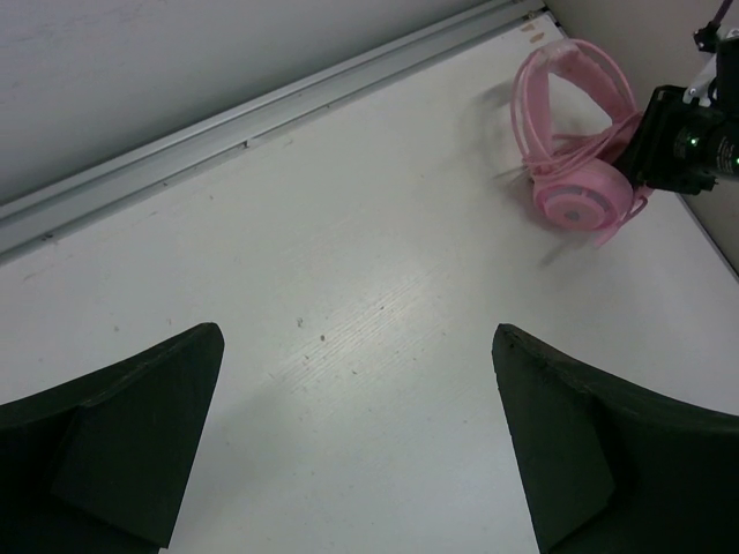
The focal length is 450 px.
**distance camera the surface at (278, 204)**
47.1 cm.

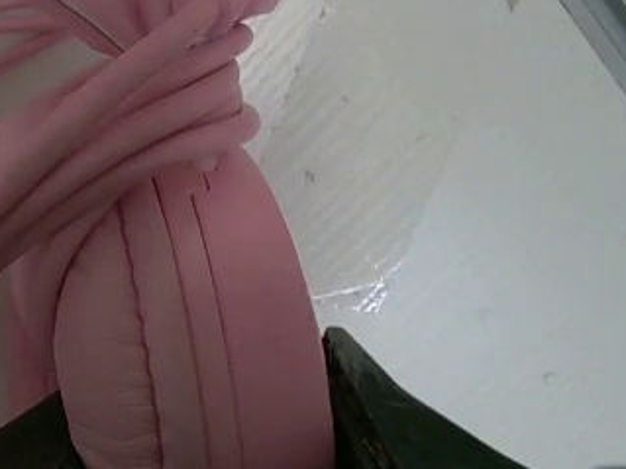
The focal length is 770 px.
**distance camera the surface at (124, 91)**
9.7 cm.

